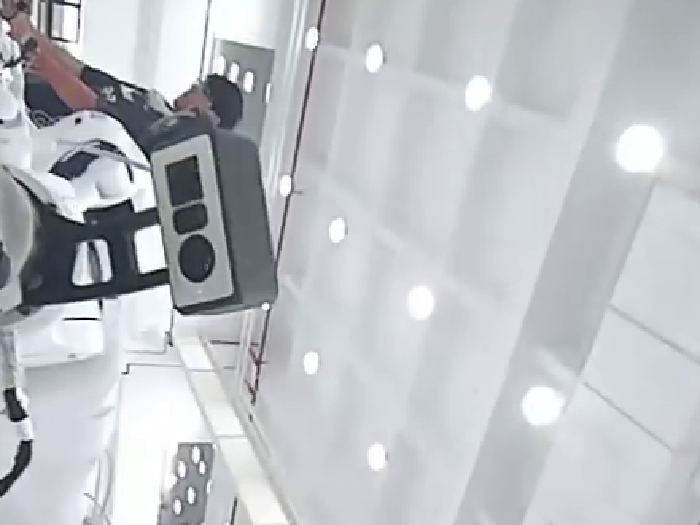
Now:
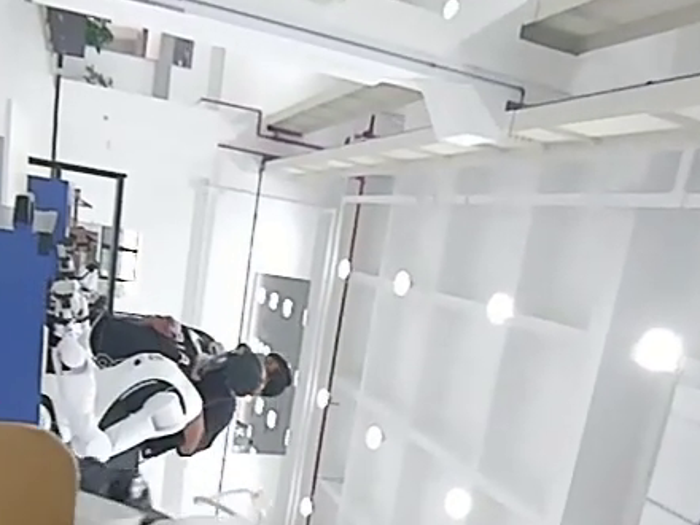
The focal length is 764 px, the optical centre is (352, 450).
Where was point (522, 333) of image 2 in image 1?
[500, 121]
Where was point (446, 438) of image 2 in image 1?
[413, 233]
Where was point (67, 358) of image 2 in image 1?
out of view
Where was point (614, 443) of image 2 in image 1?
[583, 246]
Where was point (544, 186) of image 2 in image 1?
out of view
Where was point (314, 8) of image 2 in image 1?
out of view
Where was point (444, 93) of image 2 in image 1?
out of view
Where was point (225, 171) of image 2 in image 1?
out of view
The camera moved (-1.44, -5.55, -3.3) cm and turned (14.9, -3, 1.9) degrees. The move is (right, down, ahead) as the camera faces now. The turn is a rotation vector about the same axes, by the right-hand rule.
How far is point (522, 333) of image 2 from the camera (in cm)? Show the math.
Match in image 1: (500, 121)
Lens distortion: small
Without the rotation = (500, 121) rotated by (-14.9, 3, -1.9) degrees = (523, 330)
Disparity in y = 330 - 333 = -3 px, too small to triangulate
Estimated depth ~ 876.3 cm
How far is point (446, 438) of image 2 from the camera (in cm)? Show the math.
Match in image 1: (413, 233)
Lens distortion: small
Without the rotation = (413, 233) rotated by (-14.9, 3, -1.9) degrees = (447, 434)
Disparity in y = 434 - 438 = -4 px, too small to triangulate
Estimated depth ~ 922.5 cm
